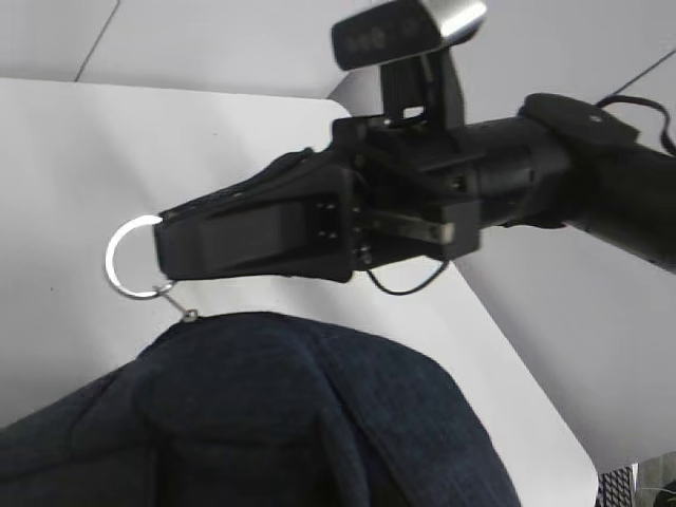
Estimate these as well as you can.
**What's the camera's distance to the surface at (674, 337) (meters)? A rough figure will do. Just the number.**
0.54

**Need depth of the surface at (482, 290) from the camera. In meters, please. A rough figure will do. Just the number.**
0.65

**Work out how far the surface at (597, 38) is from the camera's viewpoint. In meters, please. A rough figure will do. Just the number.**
0.55

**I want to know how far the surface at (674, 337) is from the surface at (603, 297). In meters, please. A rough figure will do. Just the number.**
0.07

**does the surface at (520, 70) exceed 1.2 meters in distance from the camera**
Nope.

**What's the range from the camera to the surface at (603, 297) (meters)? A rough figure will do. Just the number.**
0.57

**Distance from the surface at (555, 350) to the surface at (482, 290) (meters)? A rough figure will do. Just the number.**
0.11

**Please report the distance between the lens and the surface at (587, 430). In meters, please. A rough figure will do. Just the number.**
0.61

